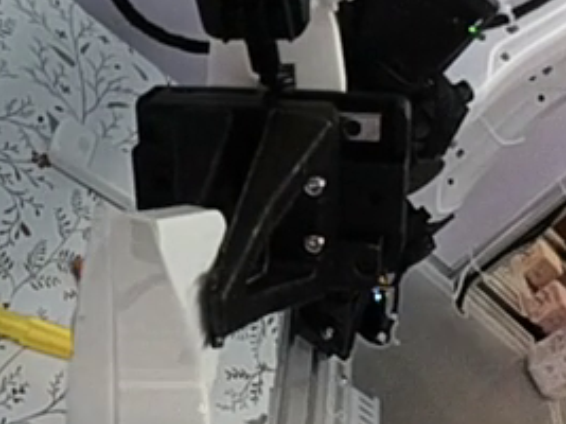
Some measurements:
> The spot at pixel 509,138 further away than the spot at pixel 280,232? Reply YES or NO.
YES
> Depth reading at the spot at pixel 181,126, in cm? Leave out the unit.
23.8
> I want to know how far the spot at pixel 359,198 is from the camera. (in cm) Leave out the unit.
25.9
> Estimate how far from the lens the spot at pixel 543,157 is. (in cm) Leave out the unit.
88.5
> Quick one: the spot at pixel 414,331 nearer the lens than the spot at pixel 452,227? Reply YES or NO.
YES
